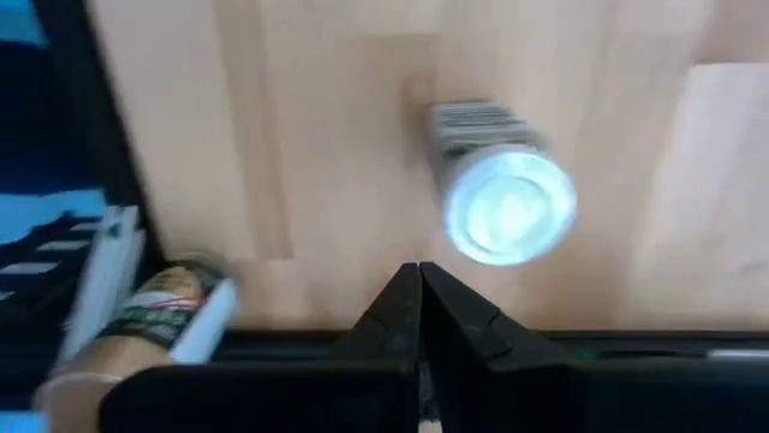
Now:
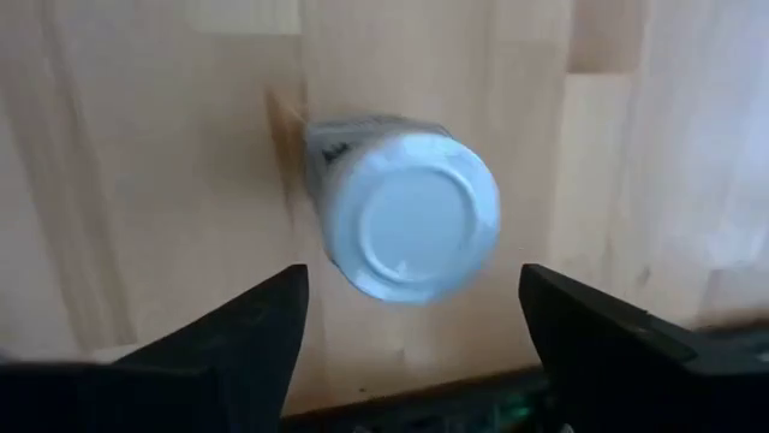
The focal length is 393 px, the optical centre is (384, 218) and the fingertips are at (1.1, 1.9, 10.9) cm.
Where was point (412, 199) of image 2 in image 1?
[505, 197]
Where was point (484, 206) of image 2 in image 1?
[561, 204]
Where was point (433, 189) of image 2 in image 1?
[522, 191]
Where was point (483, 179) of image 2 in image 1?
[561, 186]
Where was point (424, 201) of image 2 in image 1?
[514, 199]
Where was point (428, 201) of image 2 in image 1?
[517, 199]
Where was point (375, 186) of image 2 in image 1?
[478, 190]
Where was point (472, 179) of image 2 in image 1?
[552, 186]
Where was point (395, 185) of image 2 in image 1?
[493, 188]
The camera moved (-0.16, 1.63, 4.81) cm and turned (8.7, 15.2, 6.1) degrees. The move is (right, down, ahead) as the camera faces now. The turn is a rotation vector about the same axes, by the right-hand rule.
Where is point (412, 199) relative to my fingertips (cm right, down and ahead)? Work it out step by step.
Match in image 1: (505, 197)
Lens distortion: small
Without the rotation = (505, 197) rotated by (-8.7, -15.2, -6.1) degrees = (398, 250)
Parallax in y = 250 - 199 = 51 px
Pixels from centre = 250 - 218 = 32 px
Depth = (focal length * move down - pixels from centre * move ahead) / parallax = (393 * 1.63 - 32 * 4.81) / 51 = (640.59 - 153.92) / 51 = 486.67 / 51 = 9.5 cm
Right of the camera = (x - centre x) * depth / focal length = (412 - 384) * 9.5 / 393 = 0.7 cm
Down from the camera = (y - centre y) * depth / focal length = (199 - 218) * 9.5 / 393 = -0.5 cm
Offset = (right, down, depth) - fingertips = (0.7, -0.5, 9.5) - (1.1, 1.9, 10.9) = (-0.4, -2.4, -1.4) cm
Would the fingertips close on that exact spot? no
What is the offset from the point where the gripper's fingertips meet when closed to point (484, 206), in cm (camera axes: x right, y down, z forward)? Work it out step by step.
Match in image 1: (561, 204)
Lens distortion: small
Without the rotation = (561, 204) rotated by (-8.7, -15.2, -6.1) degrees = (448, 251)
Parallax in y = 251 - 206 = 45 px
Pixels from centre = 251 - 218 = 33 px
Depth = (focal length * move down - pixels from centre * move ahead) / parallax = (393 * 1.63 - 33 * 4.81) / 45 = (640.59 - 158.73) / 45 = 481.86 / 45 = 10.7 cm
Right of the camera = (x - centre x) * depth / focal length = (484 - 384) * 10.7 / 393 = 2.7 cm
Down from the camera = (y - centre y) * depth / focal length = (206 - 218) * 10.7 / 393 = -0.3 cm
Offset = (right, down, depth) - fingertips = (2.7, -0.3, 10.7) - (1.1, 1.9, 10.9) = (1.6, -2.2, -0.2) cm
Would the fingertips close on that exact spot? no
